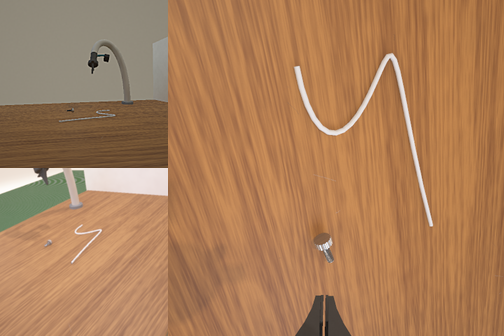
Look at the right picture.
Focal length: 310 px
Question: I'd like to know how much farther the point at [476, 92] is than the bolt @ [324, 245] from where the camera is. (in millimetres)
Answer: 94 mm

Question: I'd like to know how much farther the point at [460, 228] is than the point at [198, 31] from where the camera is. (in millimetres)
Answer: 290 mm

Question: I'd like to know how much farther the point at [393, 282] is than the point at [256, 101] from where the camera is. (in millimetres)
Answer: 196 mm

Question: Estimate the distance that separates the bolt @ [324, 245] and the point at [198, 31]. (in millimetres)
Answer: 279 mm

